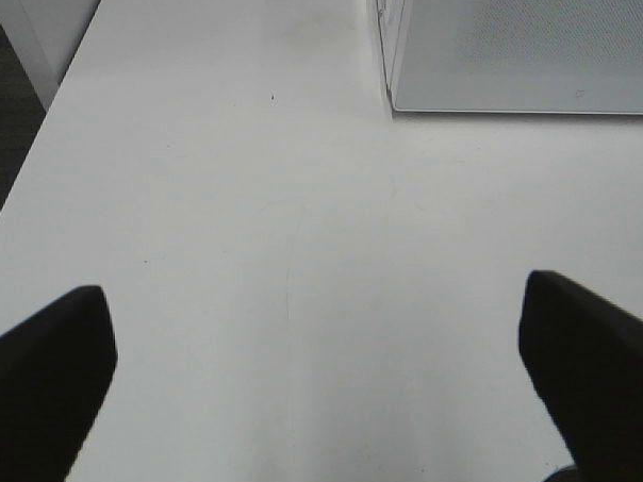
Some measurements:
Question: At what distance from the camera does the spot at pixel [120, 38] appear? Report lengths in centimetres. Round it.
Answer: 63 cm.

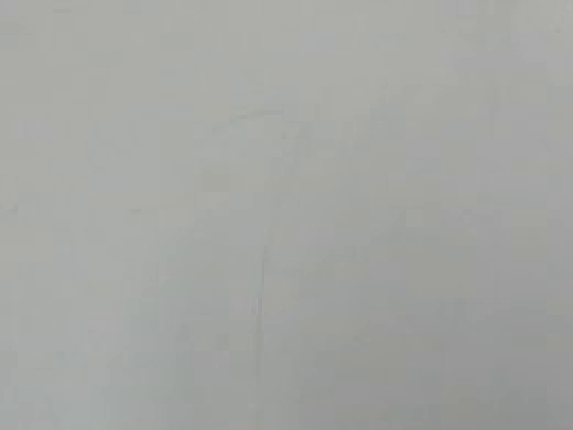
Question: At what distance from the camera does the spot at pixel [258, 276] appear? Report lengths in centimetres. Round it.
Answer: 42 cm.

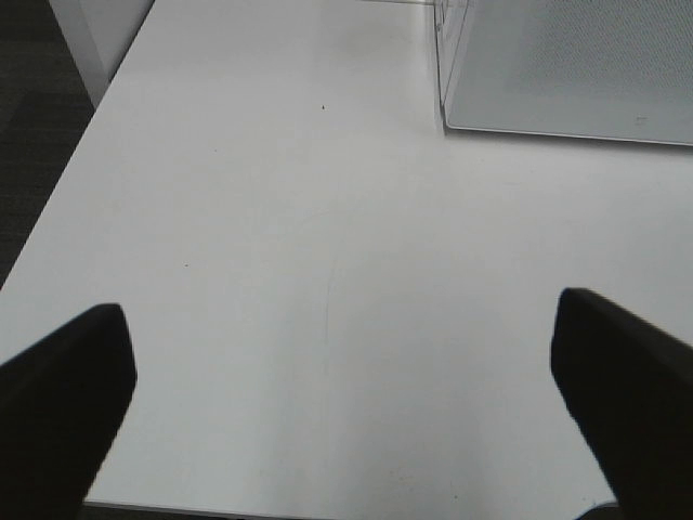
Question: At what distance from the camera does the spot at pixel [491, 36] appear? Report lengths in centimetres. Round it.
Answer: 43 cm.

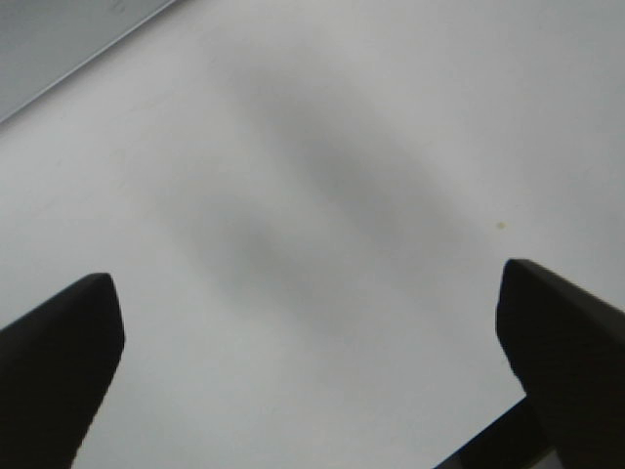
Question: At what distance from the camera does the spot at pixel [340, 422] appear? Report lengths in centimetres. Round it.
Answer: 31 cm.

